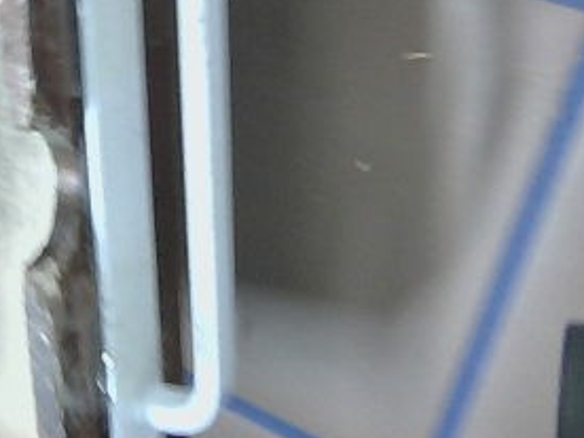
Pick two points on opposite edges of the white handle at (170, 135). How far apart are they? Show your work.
True size ≈ 3.9 cm
Edges: (85, 141), (226, 132)
Apparent size = √((226 - 85)² + (141 - 132)²) = 141 px
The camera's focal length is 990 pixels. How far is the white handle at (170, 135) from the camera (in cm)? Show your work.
Distance = focal length · true size / apparent size = 990 · 3.9 / 141 = 27.4 cm
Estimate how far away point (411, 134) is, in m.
0.398
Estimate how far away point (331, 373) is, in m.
0.448
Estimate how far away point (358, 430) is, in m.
0.448
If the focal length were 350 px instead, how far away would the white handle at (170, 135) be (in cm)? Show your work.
Distance = focal length · true size / apparent size = 350 · 3.9 / 141 = 9.7 cm
